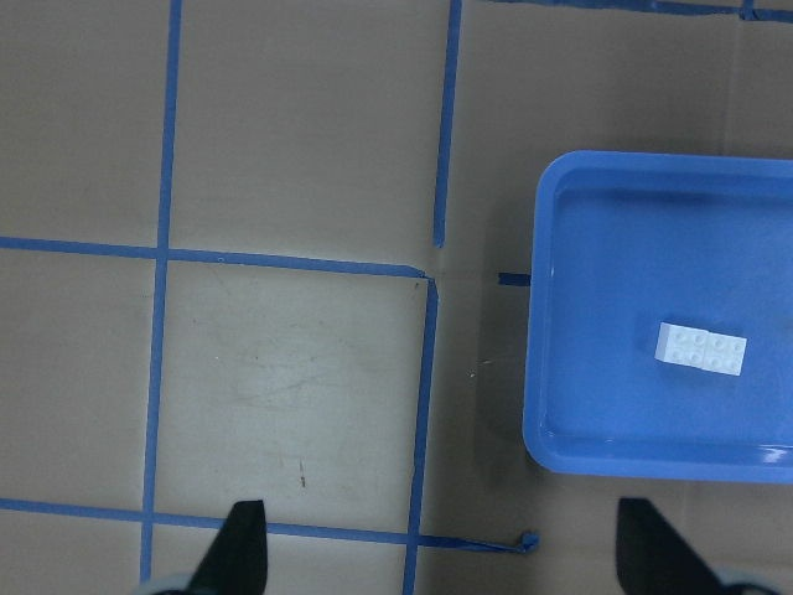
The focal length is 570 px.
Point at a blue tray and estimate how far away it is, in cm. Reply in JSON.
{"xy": [648, 241], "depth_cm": 49.3}
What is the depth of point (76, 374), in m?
0.515
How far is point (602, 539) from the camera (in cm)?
51.1
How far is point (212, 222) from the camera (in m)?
0.505
